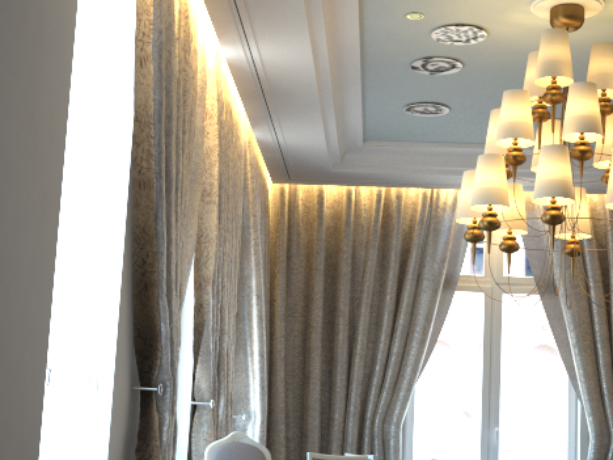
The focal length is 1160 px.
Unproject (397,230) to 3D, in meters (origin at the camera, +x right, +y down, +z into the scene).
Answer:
(1.01, 0.00, 13.02)

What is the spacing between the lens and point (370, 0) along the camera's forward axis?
8392mm

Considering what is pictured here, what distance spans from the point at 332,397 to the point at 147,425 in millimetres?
5915

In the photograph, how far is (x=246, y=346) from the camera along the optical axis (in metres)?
11.6

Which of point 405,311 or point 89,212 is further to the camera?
point 405,311

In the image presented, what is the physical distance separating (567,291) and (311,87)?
456 centimetres

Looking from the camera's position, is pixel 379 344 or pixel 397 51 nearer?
pixel 397 51

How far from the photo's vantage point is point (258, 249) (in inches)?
449

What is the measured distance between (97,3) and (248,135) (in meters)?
4.53

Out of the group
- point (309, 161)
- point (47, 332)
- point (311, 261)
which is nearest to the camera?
point (47, 332)

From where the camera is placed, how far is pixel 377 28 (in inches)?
352

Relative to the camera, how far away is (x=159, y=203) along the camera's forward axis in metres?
6.82

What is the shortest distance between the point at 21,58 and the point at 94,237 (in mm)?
2145

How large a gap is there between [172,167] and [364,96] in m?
3.98

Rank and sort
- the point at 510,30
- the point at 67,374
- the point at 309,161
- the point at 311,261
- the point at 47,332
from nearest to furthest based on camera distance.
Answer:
the point at 47,332, the point at 67,374, the point at 510,30, the point at 309,161, the point at 311,261

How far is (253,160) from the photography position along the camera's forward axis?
1140 cm

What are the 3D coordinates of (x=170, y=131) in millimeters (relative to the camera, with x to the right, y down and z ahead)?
(-822, -595, 7009)

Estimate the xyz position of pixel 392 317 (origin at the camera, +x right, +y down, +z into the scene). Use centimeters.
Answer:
(93, 96, 1281)

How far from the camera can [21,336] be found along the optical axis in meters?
4.75

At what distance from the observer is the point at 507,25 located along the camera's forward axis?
28.8 ft

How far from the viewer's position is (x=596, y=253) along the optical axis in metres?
12.8

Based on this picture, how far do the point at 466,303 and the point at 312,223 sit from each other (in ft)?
23.6

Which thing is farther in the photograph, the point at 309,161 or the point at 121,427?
the point at 309,161
